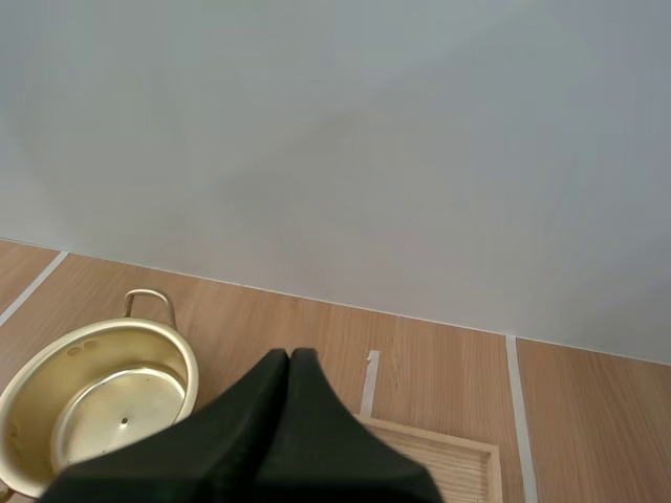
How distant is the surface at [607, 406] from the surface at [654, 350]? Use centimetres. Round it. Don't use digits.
nine centimetres
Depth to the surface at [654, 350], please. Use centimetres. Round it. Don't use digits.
forty-seven centimetres
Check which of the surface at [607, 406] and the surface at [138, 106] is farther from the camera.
the surface at [607, 406]
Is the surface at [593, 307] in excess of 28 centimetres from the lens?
yes
